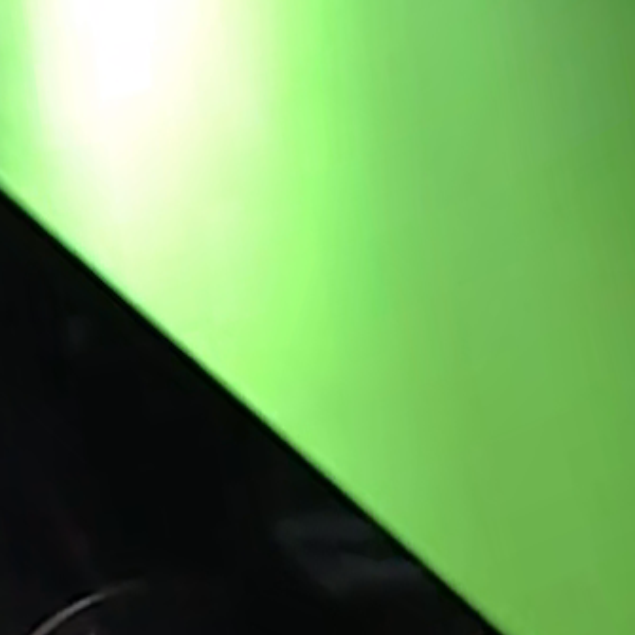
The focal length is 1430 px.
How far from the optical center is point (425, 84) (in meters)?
0.607

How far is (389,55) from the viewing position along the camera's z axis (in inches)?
23.37

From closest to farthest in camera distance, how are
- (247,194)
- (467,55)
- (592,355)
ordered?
(467,55), (247,194), (592,355)

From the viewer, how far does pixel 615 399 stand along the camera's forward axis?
2.696ft

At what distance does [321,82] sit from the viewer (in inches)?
23.79

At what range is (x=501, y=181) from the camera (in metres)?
0.681

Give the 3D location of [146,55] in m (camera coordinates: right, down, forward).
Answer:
(-0.069, -0.105, 0.584)

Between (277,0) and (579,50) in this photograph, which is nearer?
(277,0)

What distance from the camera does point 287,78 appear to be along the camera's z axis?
594 millimetres

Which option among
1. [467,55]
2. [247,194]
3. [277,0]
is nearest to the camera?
[277,0]

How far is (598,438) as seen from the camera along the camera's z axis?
84.4 centimetres

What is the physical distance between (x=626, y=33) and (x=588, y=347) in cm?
22.0

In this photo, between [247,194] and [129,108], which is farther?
[247,194]

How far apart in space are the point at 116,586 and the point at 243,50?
2.787 ft

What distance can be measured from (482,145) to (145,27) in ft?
0.567

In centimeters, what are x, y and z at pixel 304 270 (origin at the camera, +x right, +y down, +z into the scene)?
(-0.7, -2.5, 75.6)

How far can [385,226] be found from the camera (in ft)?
2.341

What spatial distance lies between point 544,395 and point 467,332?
80 mm

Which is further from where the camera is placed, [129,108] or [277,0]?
[129,108]

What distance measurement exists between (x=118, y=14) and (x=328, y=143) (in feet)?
0.440

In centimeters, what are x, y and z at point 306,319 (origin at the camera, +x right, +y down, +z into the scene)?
(-0.6, 0.1, 78.2)

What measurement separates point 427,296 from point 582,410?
13.0 cm

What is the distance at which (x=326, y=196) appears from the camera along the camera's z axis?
694 millimetres
